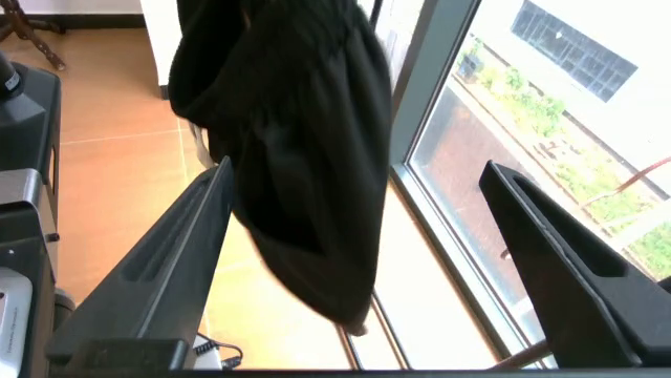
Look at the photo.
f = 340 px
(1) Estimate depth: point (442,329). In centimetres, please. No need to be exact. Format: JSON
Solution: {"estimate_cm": 121}
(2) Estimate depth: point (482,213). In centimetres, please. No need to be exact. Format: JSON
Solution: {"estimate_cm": 128}
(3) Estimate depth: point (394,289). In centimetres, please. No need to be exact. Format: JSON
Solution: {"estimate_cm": 129}
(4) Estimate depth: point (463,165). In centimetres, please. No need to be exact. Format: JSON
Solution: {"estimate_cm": 133}
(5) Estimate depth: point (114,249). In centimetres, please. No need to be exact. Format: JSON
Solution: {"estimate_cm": 121}
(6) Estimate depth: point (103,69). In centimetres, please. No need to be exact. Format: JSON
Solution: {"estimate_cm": 185}
